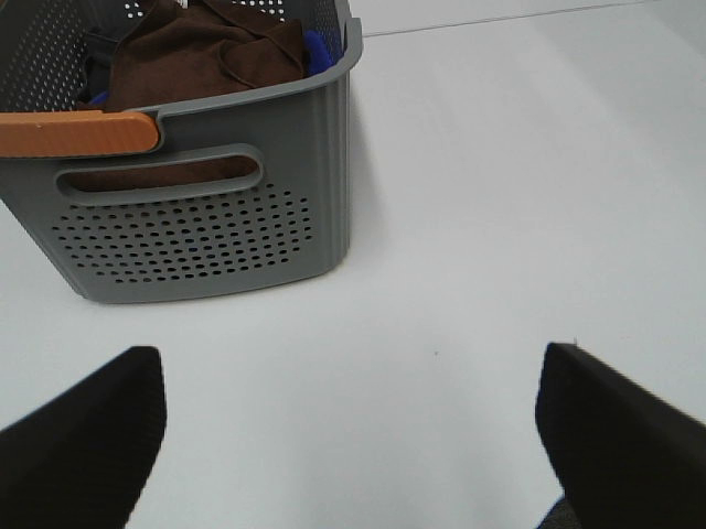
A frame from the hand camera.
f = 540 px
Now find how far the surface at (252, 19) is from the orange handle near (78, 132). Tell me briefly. approx 12.6 inches
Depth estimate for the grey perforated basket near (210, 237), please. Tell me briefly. Maybe 14.9 inches.
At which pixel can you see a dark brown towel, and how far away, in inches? (205, 54), 19.6 inches
